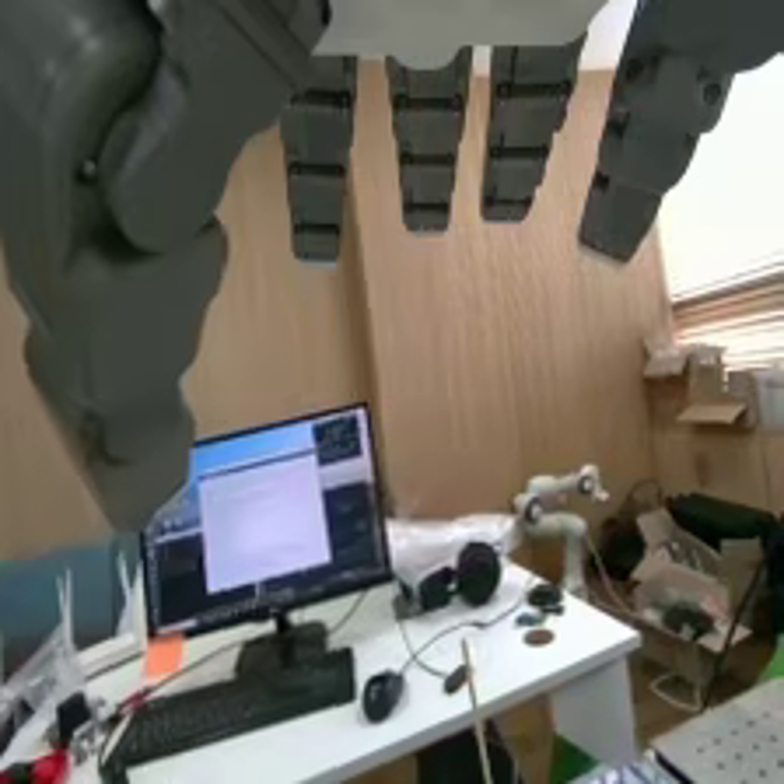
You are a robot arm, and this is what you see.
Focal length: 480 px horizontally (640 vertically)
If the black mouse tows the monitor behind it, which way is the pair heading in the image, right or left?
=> right
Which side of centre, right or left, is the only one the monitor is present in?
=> left
